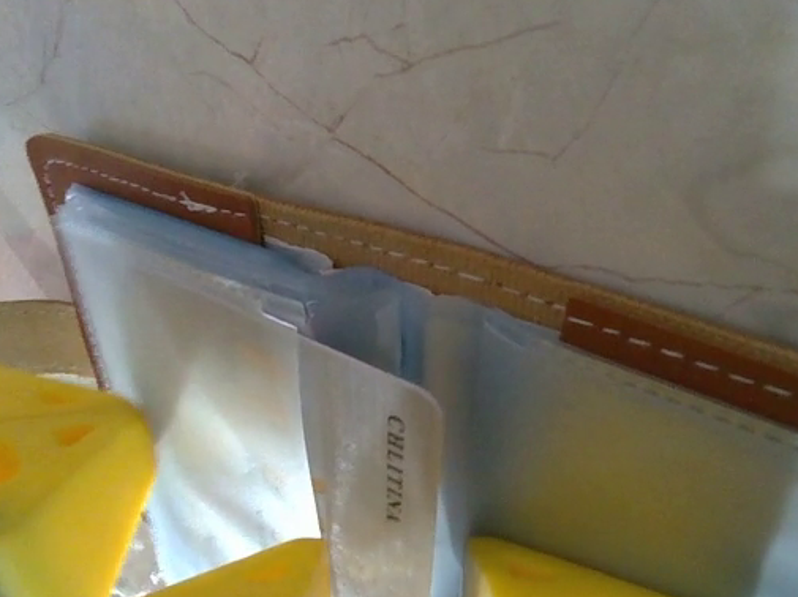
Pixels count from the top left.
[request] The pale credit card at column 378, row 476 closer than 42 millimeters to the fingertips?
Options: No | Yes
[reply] Yes
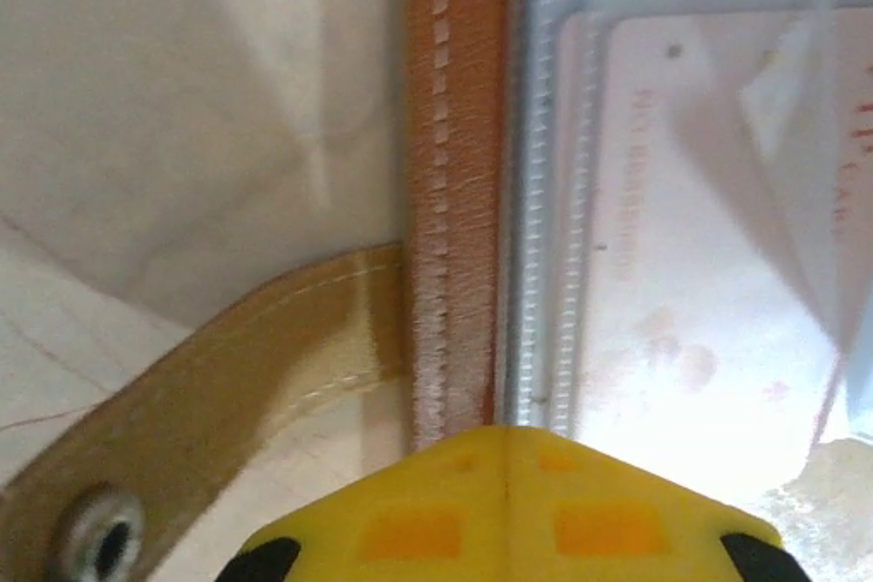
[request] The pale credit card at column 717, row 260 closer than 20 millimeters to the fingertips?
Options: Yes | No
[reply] No
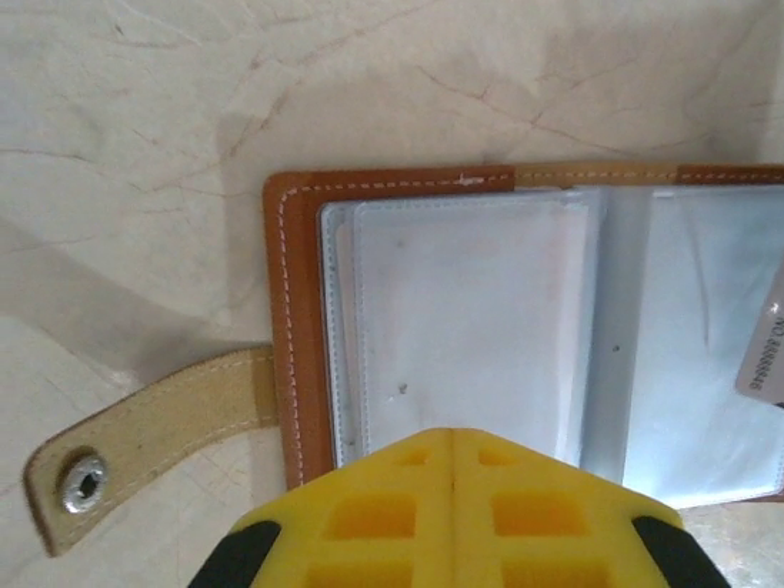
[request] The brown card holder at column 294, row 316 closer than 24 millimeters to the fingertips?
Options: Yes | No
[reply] No
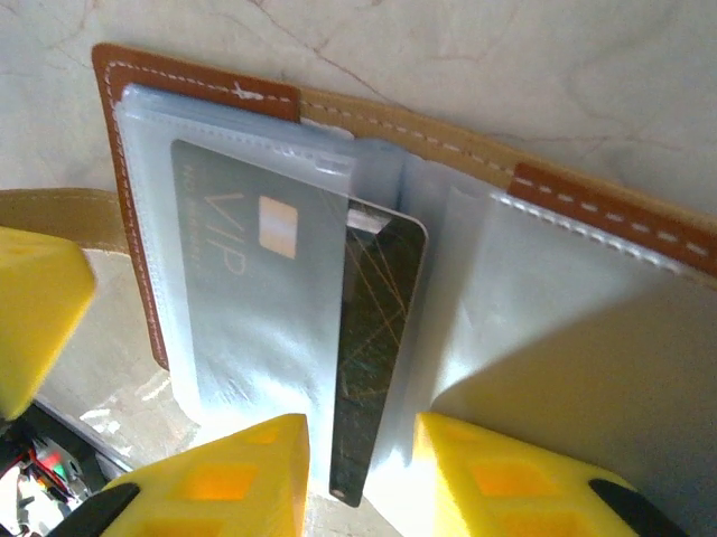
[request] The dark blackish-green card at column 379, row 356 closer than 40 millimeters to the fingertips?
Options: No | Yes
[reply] Yes
